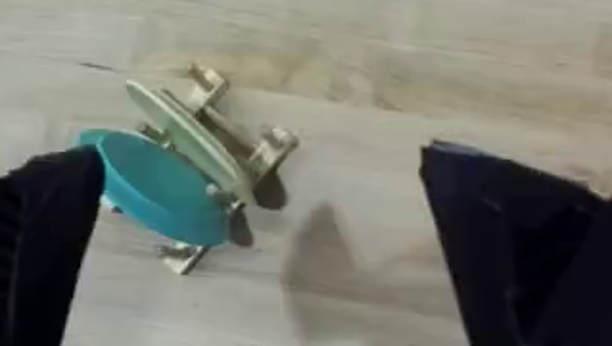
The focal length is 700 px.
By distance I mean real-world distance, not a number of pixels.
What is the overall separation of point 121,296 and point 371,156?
0.206 m

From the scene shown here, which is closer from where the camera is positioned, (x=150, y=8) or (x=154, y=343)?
(x=154, y=343)

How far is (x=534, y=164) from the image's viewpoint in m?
0.500

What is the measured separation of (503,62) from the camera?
0.510 metres

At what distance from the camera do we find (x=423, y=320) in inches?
19.35

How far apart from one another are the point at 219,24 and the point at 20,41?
162mm

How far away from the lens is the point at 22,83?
535 mm

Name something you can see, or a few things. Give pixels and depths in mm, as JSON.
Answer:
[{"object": "dish rack", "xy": [263, 154], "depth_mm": 500}]

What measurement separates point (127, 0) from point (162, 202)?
0.206 m

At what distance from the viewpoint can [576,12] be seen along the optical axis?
512mm

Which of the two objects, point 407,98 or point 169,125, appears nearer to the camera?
point 169,125

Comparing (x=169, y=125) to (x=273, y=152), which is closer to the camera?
(x=169, y=125)

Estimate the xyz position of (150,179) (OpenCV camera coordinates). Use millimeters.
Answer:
(-95, 4, 427)

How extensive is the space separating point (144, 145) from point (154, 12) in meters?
0.127

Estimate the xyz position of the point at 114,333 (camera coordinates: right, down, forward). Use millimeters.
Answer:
(-137, 114, 505)

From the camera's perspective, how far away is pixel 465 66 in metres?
0.512

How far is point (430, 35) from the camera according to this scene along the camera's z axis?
1.696ft

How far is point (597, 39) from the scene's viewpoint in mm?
508
